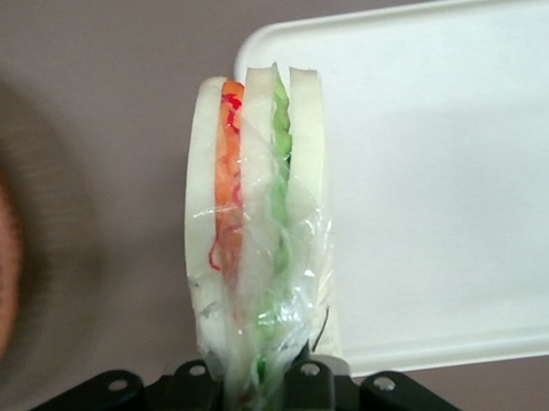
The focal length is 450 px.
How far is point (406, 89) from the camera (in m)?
0.316
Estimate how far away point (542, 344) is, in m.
0.342
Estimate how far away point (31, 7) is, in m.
0.315
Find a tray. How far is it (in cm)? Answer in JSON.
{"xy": [480, 176], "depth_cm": 32.4}
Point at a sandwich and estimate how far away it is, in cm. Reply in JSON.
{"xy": [257, 223], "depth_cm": 12.9}
